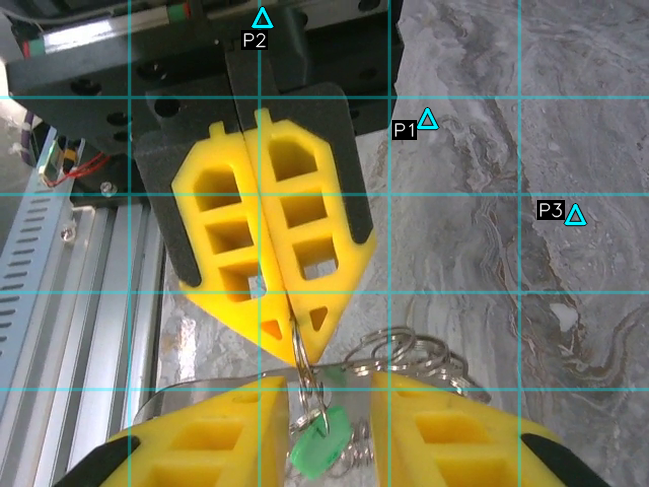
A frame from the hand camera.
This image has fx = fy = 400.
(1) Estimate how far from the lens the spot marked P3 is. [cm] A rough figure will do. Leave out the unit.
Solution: 33
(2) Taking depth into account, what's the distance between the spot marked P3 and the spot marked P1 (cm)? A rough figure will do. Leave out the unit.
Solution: 17
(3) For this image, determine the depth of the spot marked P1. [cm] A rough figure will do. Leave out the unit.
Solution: 41
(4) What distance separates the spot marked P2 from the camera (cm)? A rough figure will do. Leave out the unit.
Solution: 9
